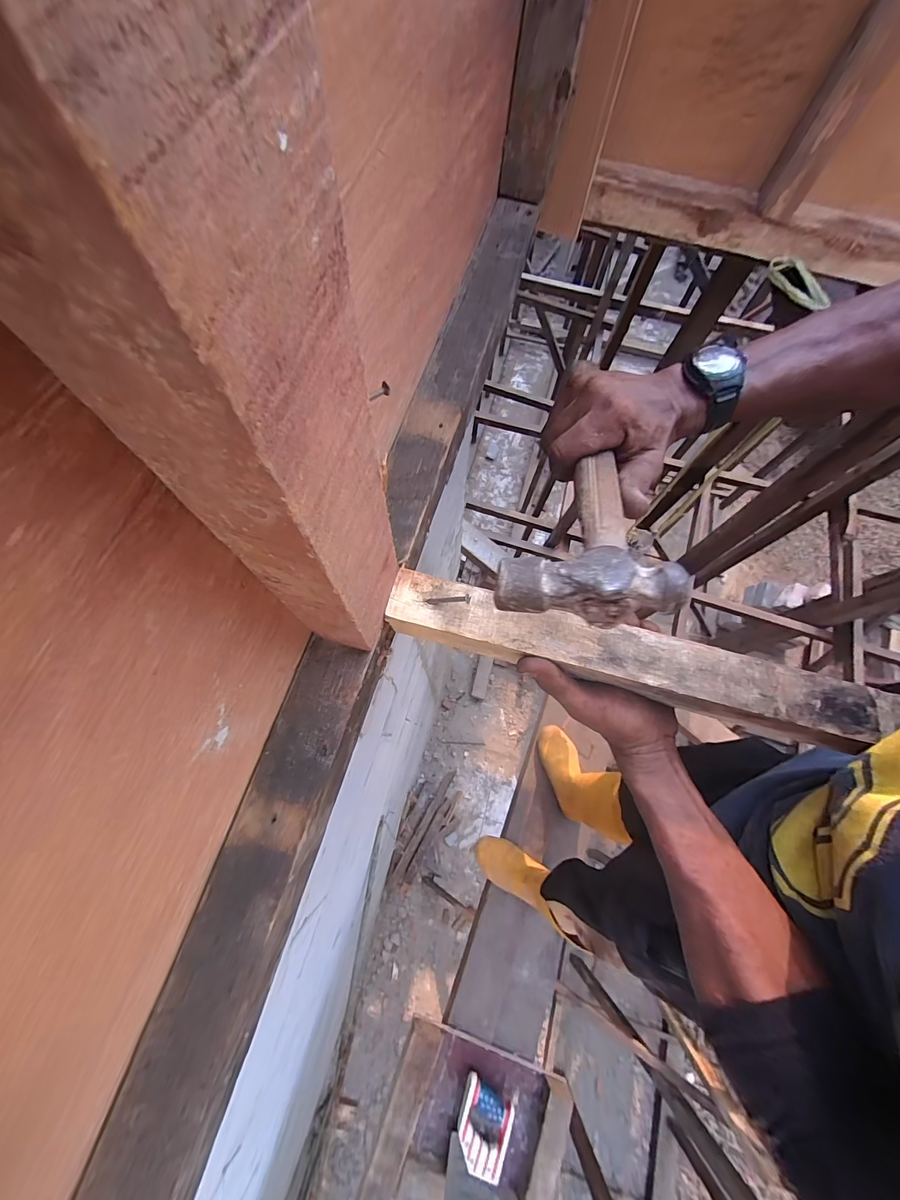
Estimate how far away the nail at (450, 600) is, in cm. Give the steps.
Edges: (425, 600), (469, 598)
Physical size ≈ 3.3 cm
Size in the image = √((469 - 425)² + (600 - 598)²) = 44 px
Focal length ≈ 400 px
Depth = focal length × physical size / size in the image = 400 × 3.3 / 44 = 30.0 cm
